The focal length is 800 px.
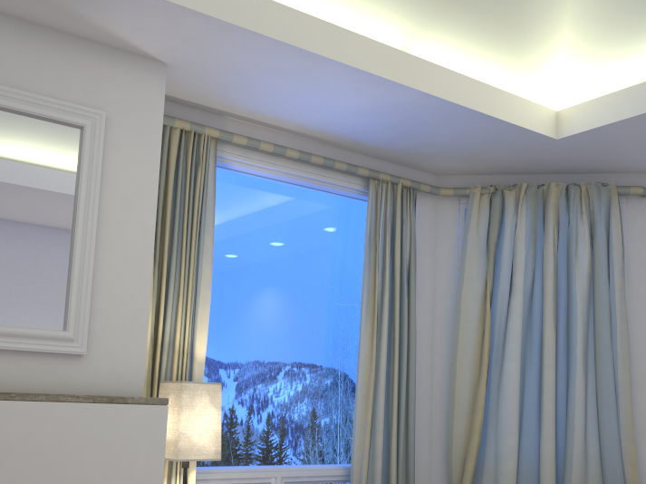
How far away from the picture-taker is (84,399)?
2900 millimetres

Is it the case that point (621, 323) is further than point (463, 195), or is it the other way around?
point (463, 195)

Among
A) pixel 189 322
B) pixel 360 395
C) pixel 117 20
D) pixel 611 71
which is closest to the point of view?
pixel 117 20

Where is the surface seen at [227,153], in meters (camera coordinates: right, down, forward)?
(-0.46, -0.42, 3.94)

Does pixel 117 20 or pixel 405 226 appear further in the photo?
pixel 405 226

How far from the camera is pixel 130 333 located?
314 cm

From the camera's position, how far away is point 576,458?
4.15 m

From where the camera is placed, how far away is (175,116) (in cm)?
383

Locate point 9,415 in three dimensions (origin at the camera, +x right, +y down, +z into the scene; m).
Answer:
(-1.06, 0.59, 2.75)

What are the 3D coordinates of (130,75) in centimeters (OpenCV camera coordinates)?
(-77, -66, 330)

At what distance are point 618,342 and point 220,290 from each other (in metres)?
2.16

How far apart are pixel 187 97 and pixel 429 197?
161 centimetres

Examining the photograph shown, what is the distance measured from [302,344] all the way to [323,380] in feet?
0.73

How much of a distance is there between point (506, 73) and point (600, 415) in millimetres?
1858

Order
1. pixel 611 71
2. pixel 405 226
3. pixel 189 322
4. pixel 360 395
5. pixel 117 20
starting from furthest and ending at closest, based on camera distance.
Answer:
pixel 405 226, pixel 360 395, pixel 611 71, pixel 189 322, pixel 117 20

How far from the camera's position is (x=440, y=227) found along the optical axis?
185 inches

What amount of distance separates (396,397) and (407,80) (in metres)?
1.68

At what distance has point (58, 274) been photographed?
3.01m

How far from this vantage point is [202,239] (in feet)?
12.2

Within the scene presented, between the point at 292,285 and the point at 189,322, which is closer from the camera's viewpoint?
the point at 189,322

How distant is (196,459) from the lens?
10.6 ft

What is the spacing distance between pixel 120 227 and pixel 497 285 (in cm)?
223

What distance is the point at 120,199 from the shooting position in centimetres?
320
